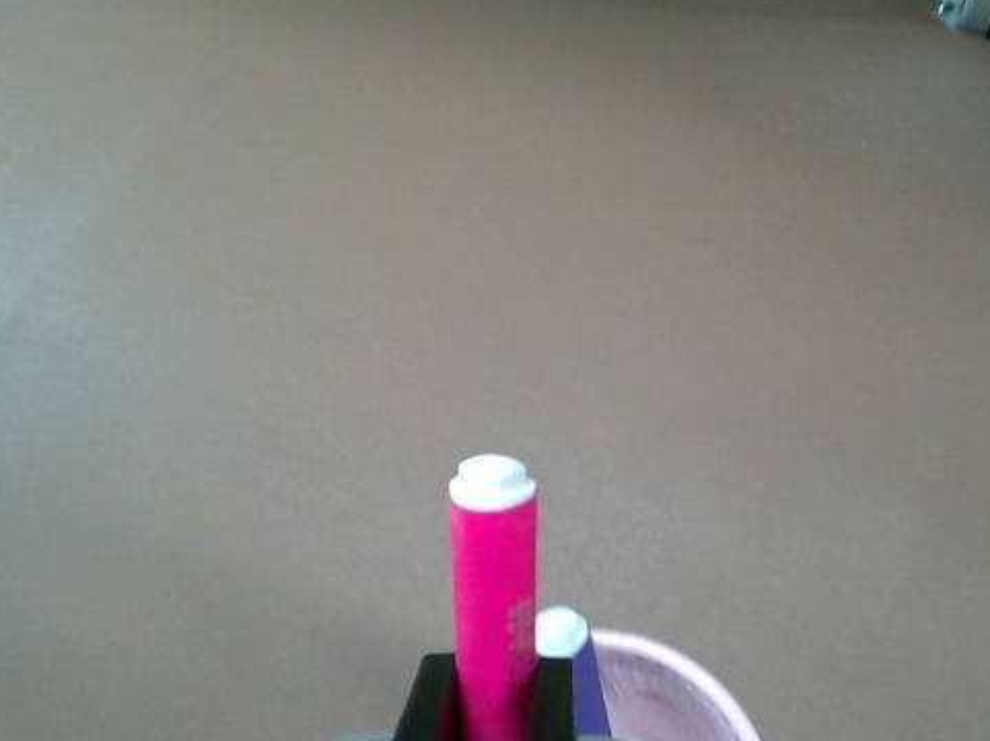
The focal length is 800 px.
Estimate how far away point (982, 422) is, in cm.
32.7
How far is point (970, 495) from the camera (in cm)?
31.6
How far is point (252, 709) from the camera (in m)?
0.317
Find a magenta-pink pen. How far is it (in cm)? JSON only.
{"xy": [492, 492], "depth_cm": 12.8}
